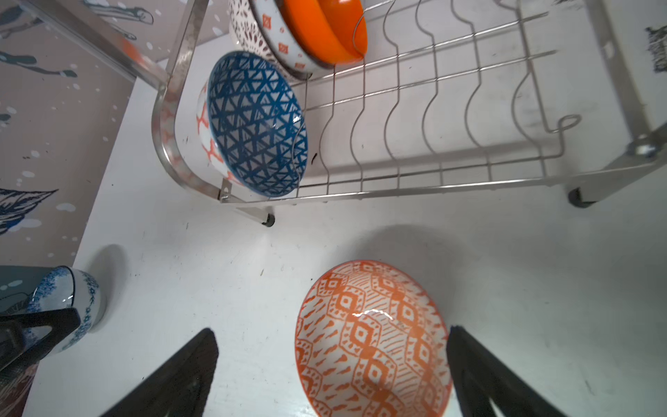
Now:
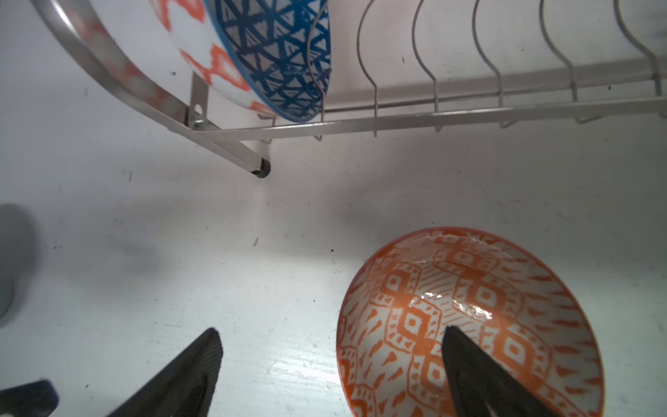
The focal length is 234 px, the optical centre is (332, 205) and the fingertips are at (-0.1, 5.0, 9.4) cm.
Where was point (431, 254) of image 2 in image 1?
[369, 281]
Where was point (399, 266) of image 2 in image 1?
[348, 289]
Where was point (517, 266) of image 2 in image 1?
[409, 286]
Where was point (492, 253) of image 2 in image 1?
[395, 278]
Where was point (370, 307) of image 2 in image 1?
[328, 318]
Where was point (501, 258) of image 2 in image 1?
[401, 282]
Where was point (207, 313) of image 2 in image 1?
[226, 325]
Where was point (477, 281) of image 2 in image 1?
[401, 301]
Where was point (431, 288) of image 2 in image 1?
[373, 307]
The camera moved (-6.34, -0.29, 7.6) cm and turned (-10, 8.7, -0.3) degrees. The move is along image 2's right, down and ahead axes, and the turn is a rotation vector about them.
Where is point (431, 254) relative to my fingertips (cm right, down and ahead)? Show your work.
Match in image 1: (369, 281)
Lens distortion: small
Corrected for the turn = (369, 281) rotated by (10, -8.7, 0.3) degrees = (332, 237)
Parallax in x = 332 − 431 = -99 px
Pixels from centre = 332 − 332 = 0 px
Depth = (focal length × move right − pixels from centre × move ahead) ÷ parallax = (234 × (-6.34) − 0 × 7.6) ÷ (-99) = (-1483.56 − 0) ÷ (-99) = -1483.56 ÷ (-99) = 15.0 cm
Right of the camera = (x − centre x) × depth ÷ focal length = (431 − 332) × 15.0 ÷ 234 = 6.3 cm
Down from the camera = (y − centre y) × depth ÷ focal length = (254 − 205) × 15.0 ÷ 234 = 3.1 cm
Offset = (right, down, depth) − fingertips = (6.3, 3.1, 15.0) − (-0.1, 5.0, 9.4) = (6.4, -1.9, 5.6) cm
Between the fingers? no
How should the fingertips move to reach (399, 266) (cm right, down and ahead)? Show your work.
Match in image 1: (348, 289)
Lens distortion: small
Corrected for the turn = (348, 289) rotated by (10, -8.7, 0.3) degrees = (312, 245)
Parallax in x = 312 − 399 = -87 px
Pixels from centre = 312 − 332 = -20 px
Depth = (focal length × move right − pixels from centre × move ahead) ÷ parallax = (234 × (-6.34) − (-20) × 7.6) ÷ (-87) = (-1483.56 − (-152)) ÷ (-87) = -1331.56 ÷ (-87) = 15.3 cm
Right of the camera ≈ 4.4 cm
Down from the camera ≈ 3.8 cm
Offset = (right, down, depth) − fingertips = (4.4, 3.8, 15.3) − (-0.1, 5.0, 9.4) = (4.5, -1.2, 5.9) cm
Between the fingers? no
